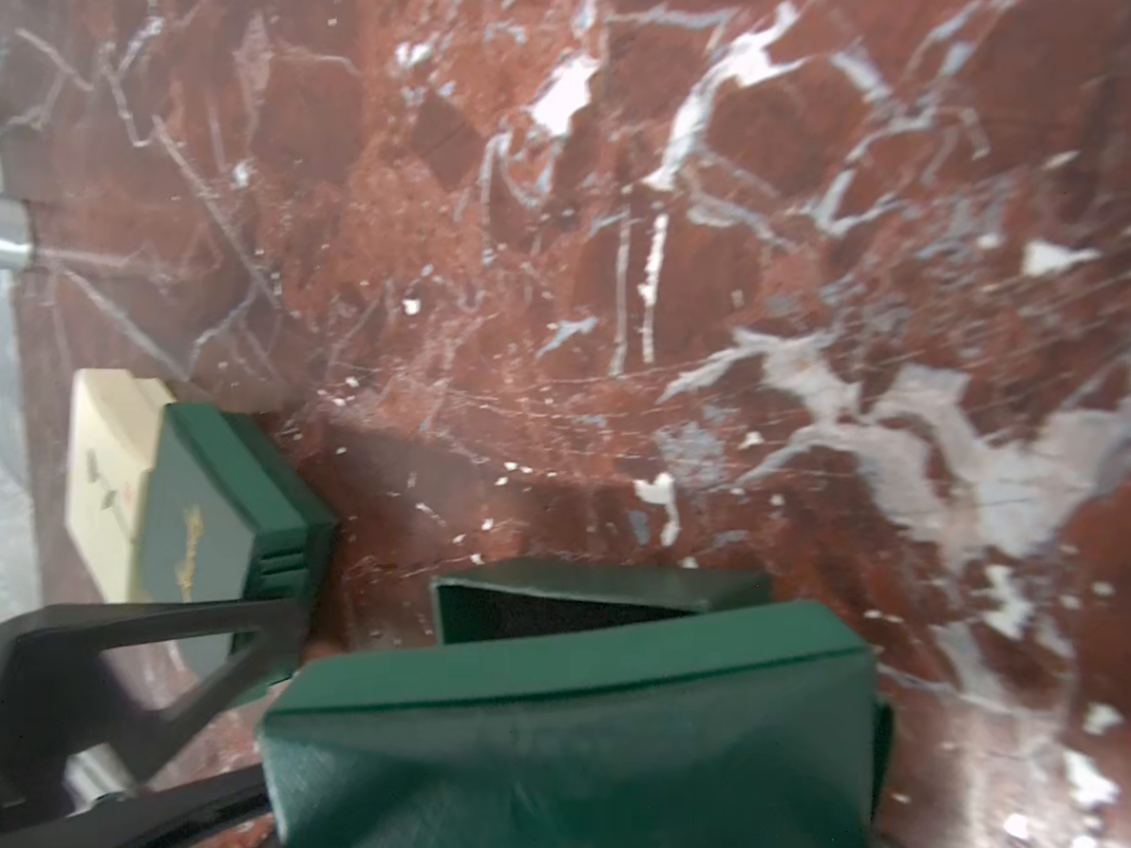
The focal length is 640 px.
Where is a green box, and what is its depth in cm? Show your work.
Position in the image: (572, 819)
Opposite edges: (278, 830), (866, 830)
Size in pixels = 866 - 278 = 588 px
Physical size ~ 7.9 cm
Distance = focal length * physical size / size in pixels = 640 * 7.9 / 588 = 8.6 cm
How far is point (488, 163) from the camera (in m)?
0.188
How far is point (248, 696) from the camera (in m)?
0.271
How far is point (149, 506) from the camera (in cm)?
27.3
